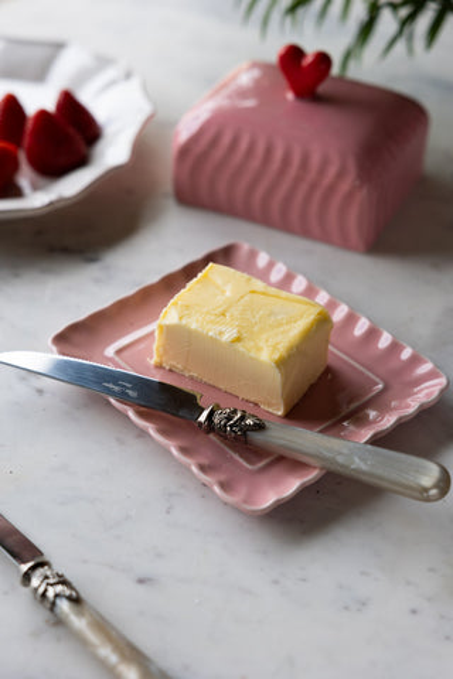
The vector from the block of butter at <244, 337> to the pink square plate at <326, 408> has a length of 2.2 in.
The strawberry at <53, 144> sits 32.3 in from the camera.
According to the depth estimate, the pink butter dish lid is 31.7 in from the camera.
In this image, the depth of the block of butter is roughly 26.8 in.
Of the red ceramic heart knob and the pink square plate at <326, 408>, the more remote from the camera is the red ceramic heart knob.
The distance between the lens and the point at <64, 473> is 26.4 in.
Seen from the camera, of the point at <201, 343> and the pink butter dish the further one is the pink butter dish.
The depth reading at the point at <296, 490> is 25.4 in.
